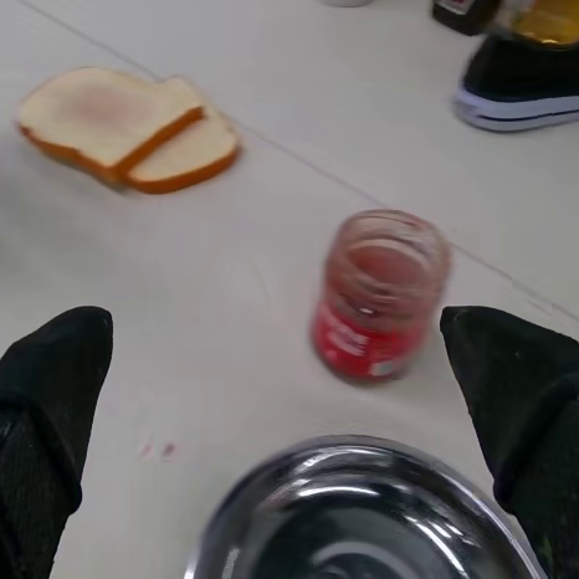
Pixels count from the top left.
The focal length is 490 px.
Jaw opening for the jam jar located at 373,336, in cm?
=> 5.1 cm
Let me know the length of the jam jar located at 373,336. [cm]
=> 9.1 cm
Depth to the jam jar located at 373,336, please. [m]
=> 0.231 m
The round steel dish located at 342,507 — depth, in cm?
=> 22.2 cm
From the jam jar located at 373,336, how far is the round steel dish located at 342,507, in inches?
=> 3.1 in
